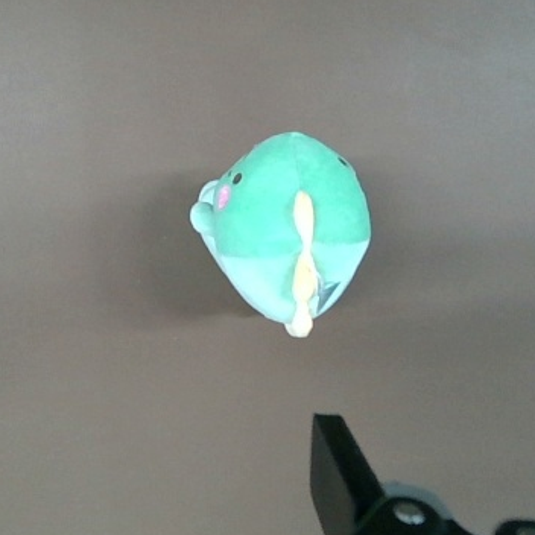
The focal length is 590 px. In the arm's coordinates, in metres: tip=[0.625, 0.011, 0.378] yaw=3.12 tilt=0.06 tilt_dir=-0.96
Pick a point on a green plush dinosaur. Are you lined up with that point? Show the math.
Green plush dinosaur: at (289, 228)
Where the gripper would land: (182, 250)
Offset right in the picture ≈ 0.071 m
Offset up in the picture ≈ 0.036 m
Picture right, in the arm's axes = (cos(yaw), sin(yaw)) = (cos(3.12), sin(3.12)) = (-1.000, 0.022)
Picture up, in the arm's axes = (-sin(yaw), cos(yaw)) = (-0.022, -1.000)
Move = offset right × picture right + offset up × picture up = 0.071 × (-1.000, 0.022) + 0.036 × (-0.022, -1.000) = (-0.072, -0.034) m
New position = tip + move = (0.625, 0.011) + (-0.072, -0.034) = (0.553, -0.023) m
Distance to move = √((-0.072)² + (-0.034)²) = 0.080 m
Lined up (within 0.02 m)? 0.080 ≥ 0.02, so no
